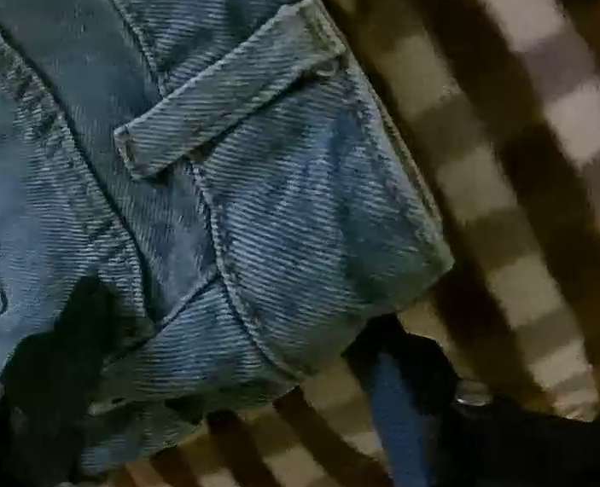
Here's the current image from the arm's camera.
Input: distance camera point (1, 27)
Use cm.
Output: 9.4
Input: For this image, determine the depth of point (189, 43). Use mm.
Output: 85
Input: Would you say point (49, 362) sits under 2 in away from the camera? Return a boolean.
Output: False
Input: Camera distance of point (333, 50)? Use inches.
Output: 3.1
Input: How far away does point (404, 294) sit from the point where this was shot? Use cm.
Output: 9.1
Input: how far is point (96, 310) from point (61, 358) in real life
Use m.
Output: 0.017
